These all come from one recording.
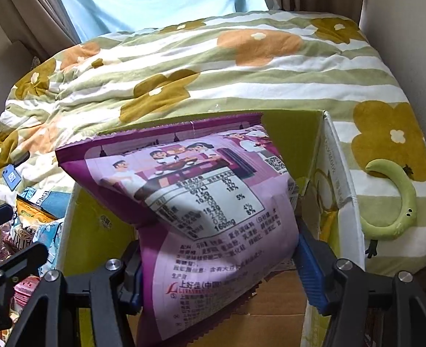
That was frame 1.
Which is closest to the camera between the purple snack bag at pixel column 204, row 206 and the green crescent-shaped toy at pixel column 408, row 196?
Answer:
Between the purple snack bag at pixel column 204, row 206 and the green crescent-shaped toy at pixel column 408, row 196, the one closer to the camera is the purple snack bag.
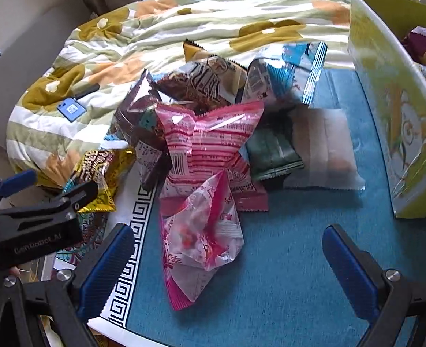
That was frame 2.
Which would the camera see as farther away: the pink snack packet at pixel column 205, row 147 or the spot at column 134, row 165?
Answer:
Of the pair the pink snack packet at pixel column 205, row 147 and the spot at column 134, row 165, the one farther out is the spot at column 134, row 165.
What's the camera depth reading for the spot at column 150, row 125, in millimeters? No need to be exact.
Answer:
The distance between the camera and the spot at column 150, row 125 comes out to 228 millimetres.
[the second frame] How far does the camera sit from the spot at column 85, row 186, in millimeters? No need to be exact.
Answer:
The spot at column 85, row 186 is at a depth of 162 millimetres.
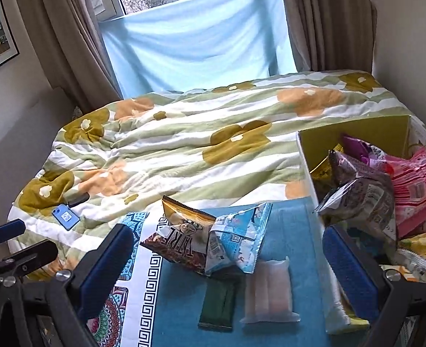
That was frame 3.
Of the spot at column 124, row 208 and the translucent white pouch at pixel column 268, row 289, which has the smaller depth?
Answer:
Between the spot at column 124, row 208 and the translucent white pouch at pixel column 268, row 289, the lens is nearest to the translucent white pouch at pixel column 268, row 289.
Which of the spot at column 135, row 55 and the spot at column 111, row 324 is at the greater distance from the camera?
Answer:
Between the spot at column 135, row 55 and the spot at column 111, row 324, the object deeper in the scene is the spot at column 135, row 55.
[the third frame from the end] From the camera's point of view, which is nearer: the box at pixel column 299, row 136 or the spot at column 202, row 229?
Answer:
From the camera's viewpoint, the closer of the box at pixel column 299, row 136 and the spot at column 202, row 229 is the spot at column 202, row 229.
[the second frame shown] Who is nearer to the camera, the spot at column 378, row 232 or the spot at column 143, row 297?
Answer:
Measured from the camera, the closer of the spot at column 378, row 232 and the spot at column 143, row 297 is the spot at column 378, row 232.
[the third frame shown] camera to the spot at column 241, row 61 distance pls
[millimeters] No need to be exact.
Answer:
The estimated depth of the spot at column 241, row 61 from the camera is 1287 millimetres.
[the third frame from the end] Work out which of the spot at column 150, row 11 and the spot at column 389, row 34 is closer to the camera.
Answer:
In the depth comparison of the spot at column 150, row 11 and the spot at column 389, row 34, the closer one is the spot at column 389, row 34.
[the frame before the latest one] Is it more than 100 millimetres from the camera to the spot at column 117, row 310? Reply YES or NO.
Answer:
YES.
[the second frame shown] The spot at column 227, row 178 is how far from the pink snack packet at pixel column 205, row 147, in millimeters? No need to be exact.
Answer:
The vector from the pink snack packet at pixel column 205, row 147 to the spot at column 227, row 178 has a length of 31 millimetres.
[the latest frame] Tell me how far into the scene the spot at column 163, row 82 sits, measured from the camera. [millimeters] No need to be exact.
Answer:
The estimated depth of the spot at column 163, row 82 from the camera is 1409 millimetres.
